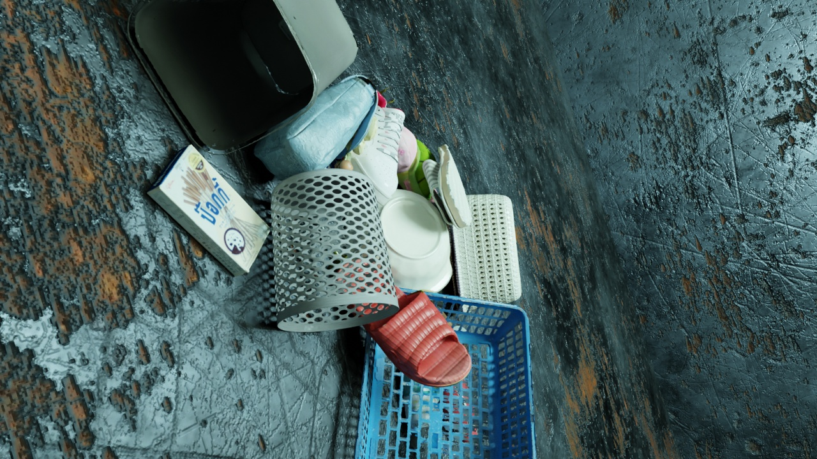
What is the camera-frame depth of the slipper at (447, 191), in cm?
103.5
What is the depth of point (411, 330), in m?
0.82
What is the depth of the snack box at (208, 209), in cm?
71.1
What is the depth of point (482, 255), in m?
1.09
